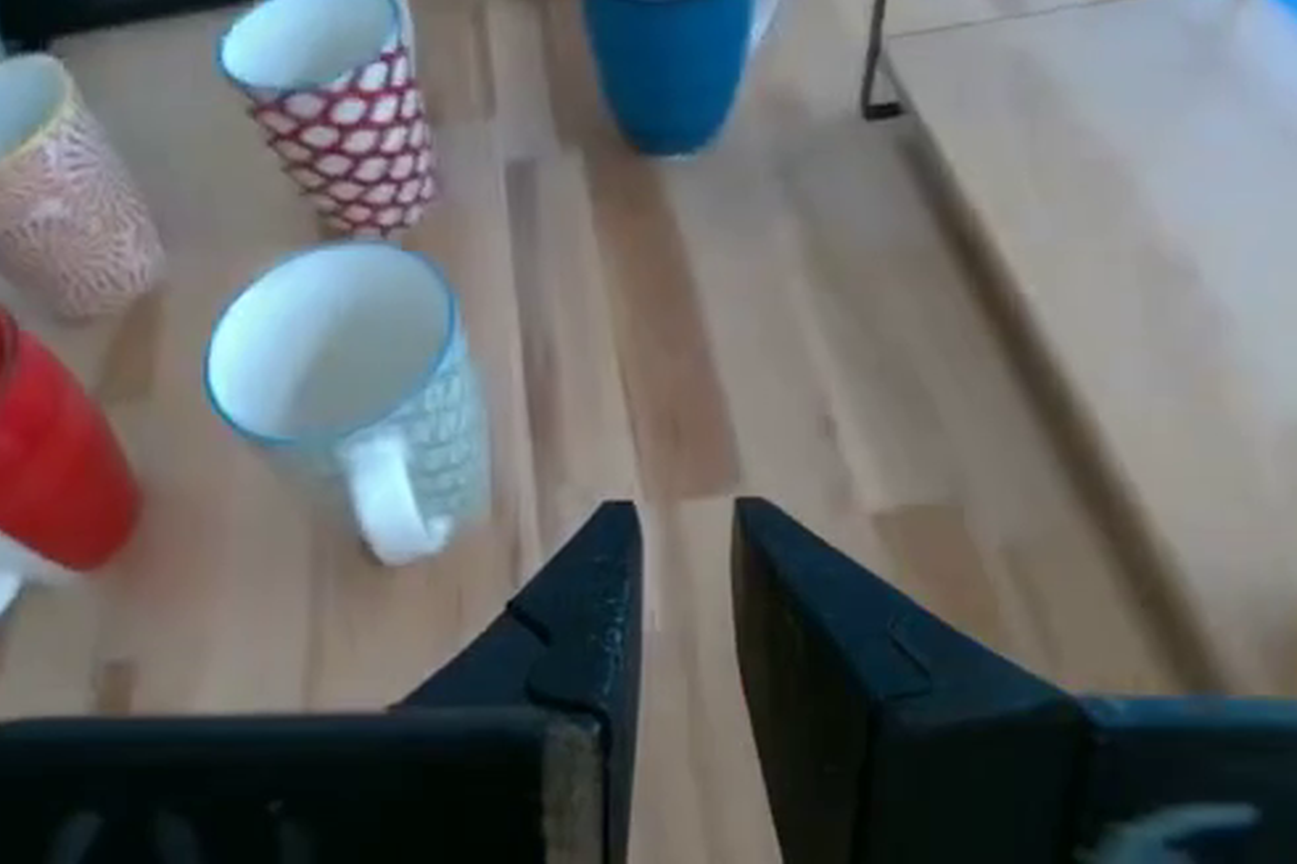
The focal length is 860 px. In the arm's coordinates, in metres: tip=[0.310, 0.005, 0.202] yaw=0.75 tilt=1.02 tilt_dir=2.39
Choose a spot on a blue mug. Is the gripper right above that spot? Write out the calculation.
Blue mug: at (669, 19)
Going straight down, the gripper lands at: (714, 845)
Error right in the image ≈ 0.004 m
Error up in the image ≈ 0.323 m
Image right, in the arm's axes = (cos(yaw), sin(yaw)) = (cos(0.75), sin(0.75)) = (0.732, 0.682)
Image up, in the arm's axes = (-sin(yaw), cos(yaw)) = (-0.682, 0.732)
Move = error right × image right + error up × image up = 0.004 × (0.732, 0.682) + 0.323 × (-0.682, 0.732) = (-0.217, 0.239) m
Target = tip + move = (0.310, 0.005) + (-0.217, 0.239) = (0.093, 0.244) m
Distance to move = √((-0.217)² + 0.239²) = 0.323 m
Lined up (within 0.02 m)? 0.323 ≥ 0.02, so no
